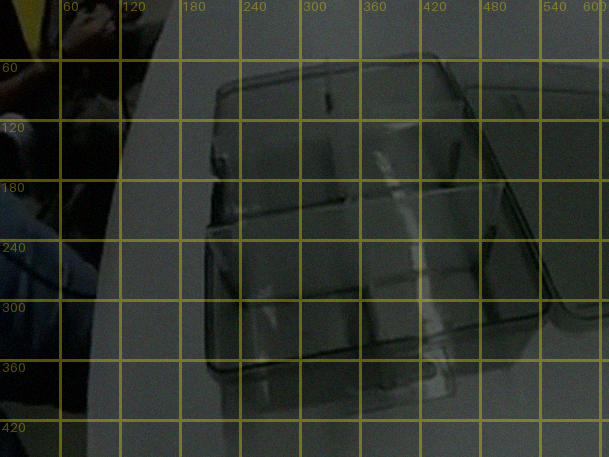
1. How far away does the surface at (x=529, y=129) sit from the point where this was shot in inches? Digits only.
9.2
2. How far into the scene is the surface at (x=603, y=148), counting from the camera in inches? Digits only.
9.0
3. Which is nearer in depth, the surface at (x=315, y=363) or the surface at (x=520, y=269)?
surface at (x=315, y=363)
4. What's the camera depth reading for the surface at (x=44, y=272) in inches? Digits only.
15.2
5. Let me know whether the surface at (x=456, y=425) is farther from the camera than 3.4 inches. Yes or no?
yes
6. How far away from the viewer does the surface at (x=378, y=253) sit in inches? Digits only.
7.8
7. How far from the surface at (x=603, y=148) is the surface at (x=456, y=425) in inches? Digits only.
6.9
